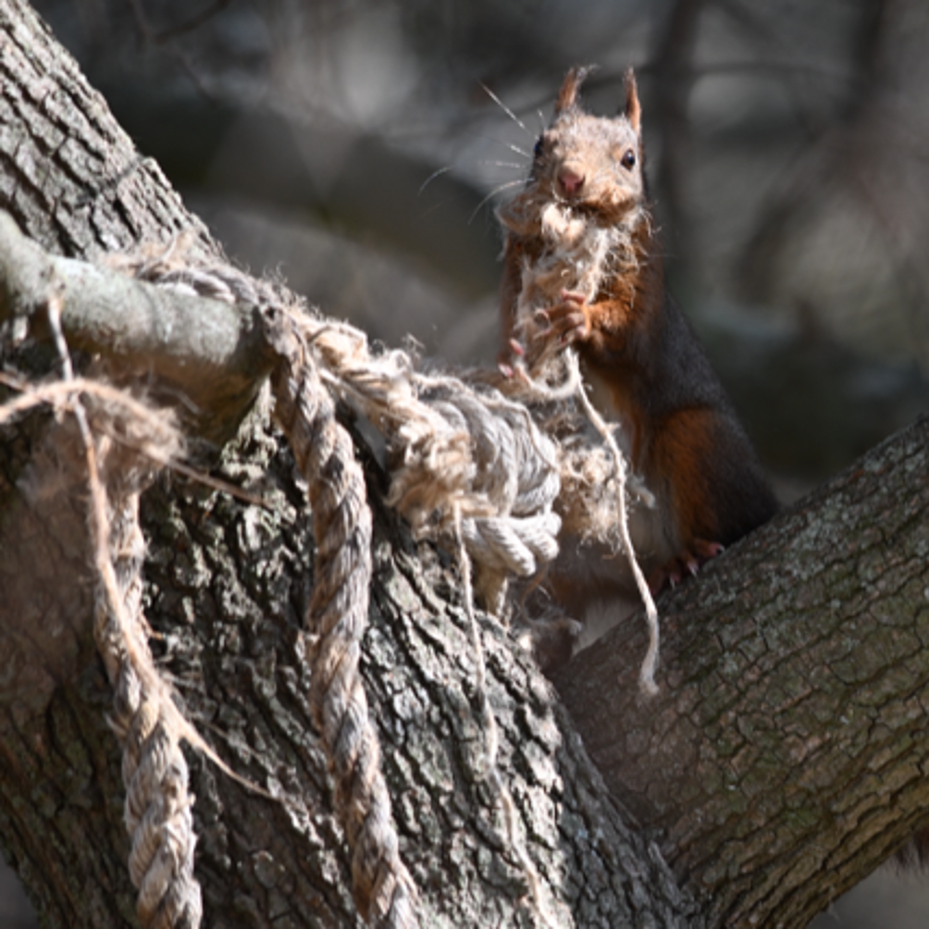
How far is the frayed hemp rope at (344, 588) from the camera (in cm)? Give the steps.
Edge pixels: (177, 249), (418, 928)
Actual size ≈ 27.3 cm
Size in the image = √((418 − 177)² + (928 − 249)²) = 721 px
Focal length ≈ 21530 px
Depth = focal length × actual size ÷ size in the image = 21530 × 27.3 ÷ 721 = 815.2 cm
